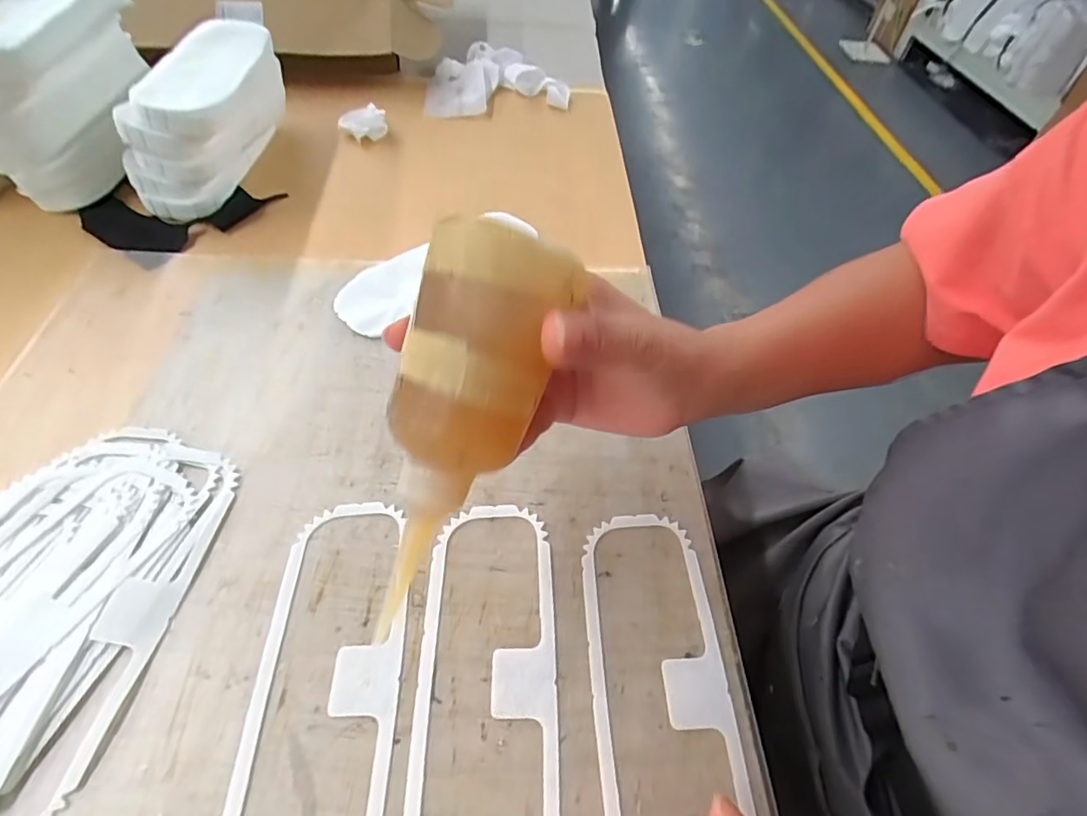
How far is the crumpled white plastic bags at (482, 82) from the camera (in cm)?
68.0
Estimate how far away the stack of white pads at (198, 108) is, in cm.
50.2
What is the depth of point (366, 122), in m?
0.571
